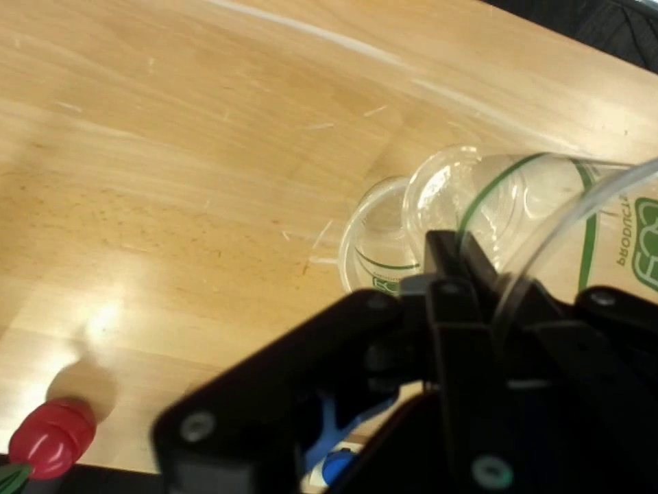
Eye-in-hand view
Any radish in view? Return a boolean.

true

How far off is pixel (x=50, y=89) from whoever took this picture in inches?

14.2

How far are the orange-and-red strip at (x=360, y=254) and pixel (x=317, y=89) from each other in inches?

orange-and-red strip not found

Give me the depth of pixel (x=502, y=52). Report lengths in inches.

14.0

